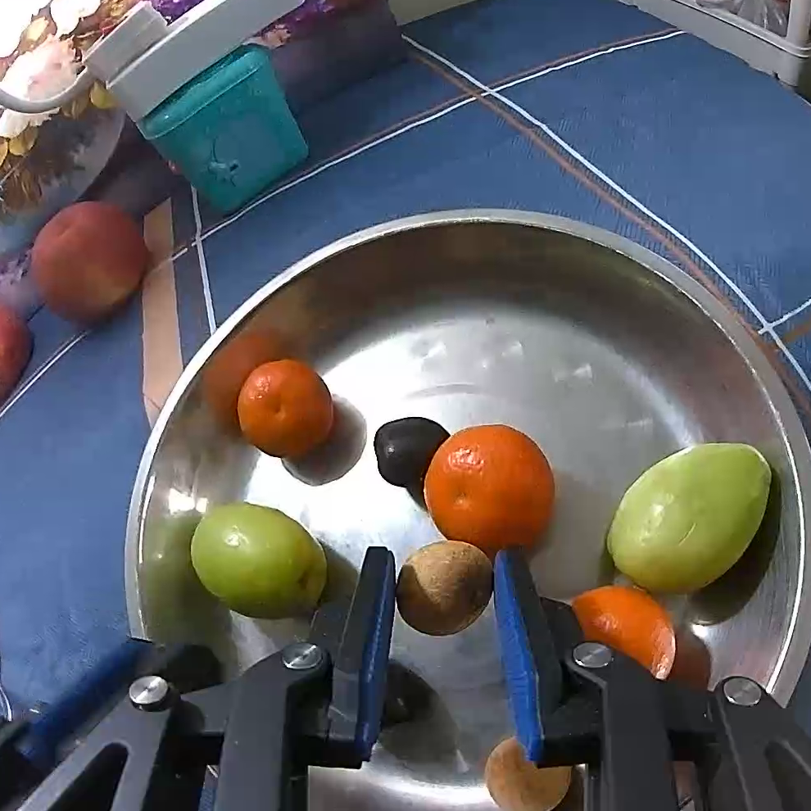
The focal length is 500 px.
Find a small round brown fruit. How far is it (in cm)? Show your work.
Position in the image: (442, 592)
Opposite edges: (444, 541), (444, 634)
Size in pixels = 634 - 541 = 93 px
Physical size ~ 2.3 cm
Distance = focal length * physical size / size in pixels = 500 * 2.3 / 93 = 12.4 cm
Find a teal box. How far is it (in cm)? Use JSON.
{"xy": [228, 130], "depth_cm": 22.2}
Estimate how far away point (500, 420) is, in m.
0.179
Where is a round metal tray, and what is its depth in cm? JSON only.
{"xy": [556, 329], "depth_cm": 18.1}
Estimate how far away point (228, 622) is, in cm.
16.9
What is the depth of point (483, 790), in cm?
13.0
